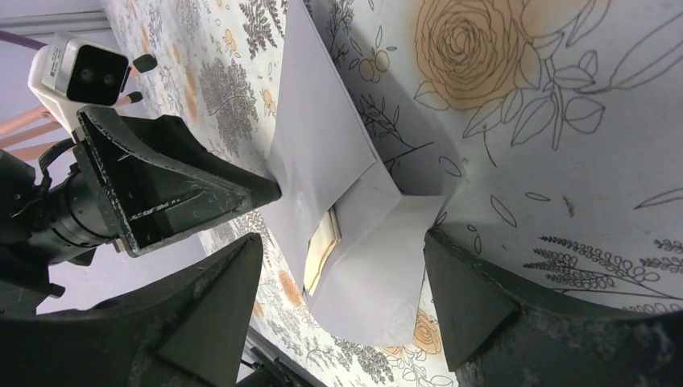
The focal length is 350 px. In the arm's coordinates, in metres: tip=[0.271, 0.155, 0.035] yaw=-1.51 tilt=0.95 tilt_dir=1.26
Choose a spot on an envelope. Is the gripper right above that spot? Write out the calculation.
Envelope: at (325, 165)
Going straight down, the gripper lands at: (374, 224)
Offset right in the picture ≈ -0.041 m
Offset up in the picture ≈ 0.013 m
Picture right, in the arm's axes = (cos(yaw), sin(yaw)) = (cos(-1.51), sin(-1.51)) = (0.061, -0.998)
Picture up, in the arm's axes = (-sin(yaw), cos(yaw)) = (0.998, 0.061)
Move = offset right · picture right + offset up · picture up = -0.041 · (0.061, -0.998) + 0.013 · (0.998, 0.061) = (0.010, 0.042) m
New position = tip + move = (0.271, 0.155) + (0.010, 0.042) = (0.281, 0.197) m
Distance to move = √(0.010² + 0.042²) = 0.043 m
Lined up (within 0.02 m)? 0.043 ≥ 0.02, so no
